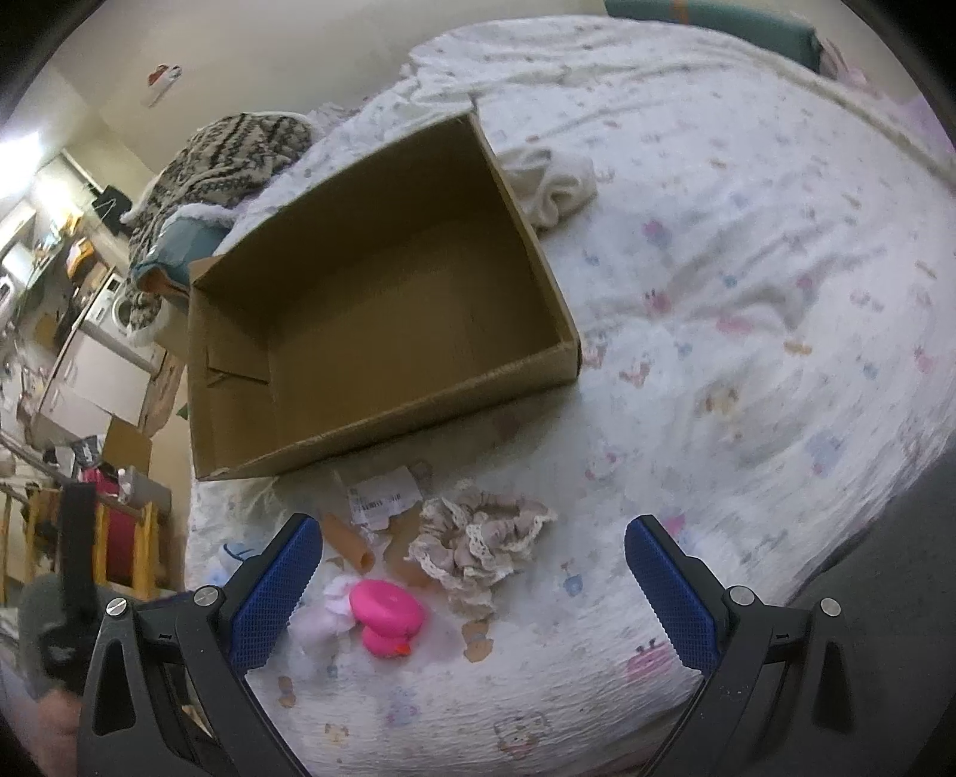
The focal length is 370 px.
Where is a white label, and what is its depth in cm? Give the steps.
Pixel: (380, 497)
Endpoints: (375, 476), (390, 516)
Span in the image = √((390 - 375)² + (516 - 476)²) = 43 px
Real span ≈ 2.9 cm
Depth = focal length · real span / span in the image = 370 · 2.9 / 43 = 25.0 cm
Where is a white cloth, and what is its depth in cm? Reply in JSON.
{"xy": [754, 274], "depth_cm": 20.5}
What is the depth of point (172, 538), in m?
1.15
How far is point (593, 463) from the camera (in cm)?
19.8
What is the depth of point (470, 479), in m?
0.23
